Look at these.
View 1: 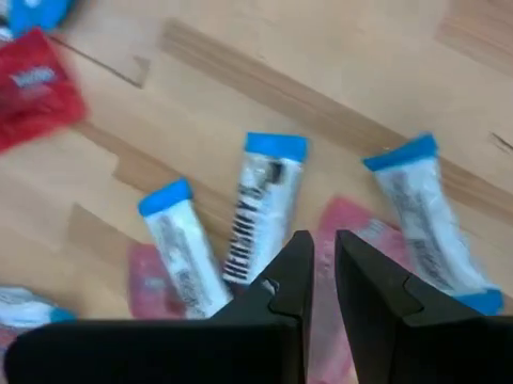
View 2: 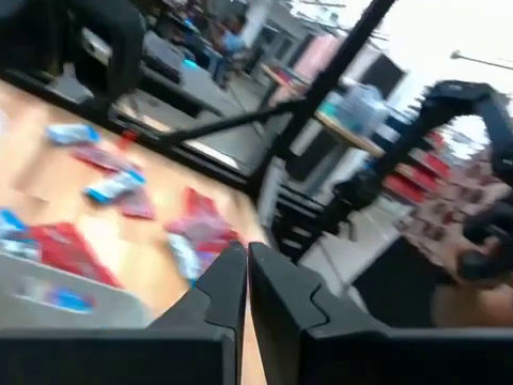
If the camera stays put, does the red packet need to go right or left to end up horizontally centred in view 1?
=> right
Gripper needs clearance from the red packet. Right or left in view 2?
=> right
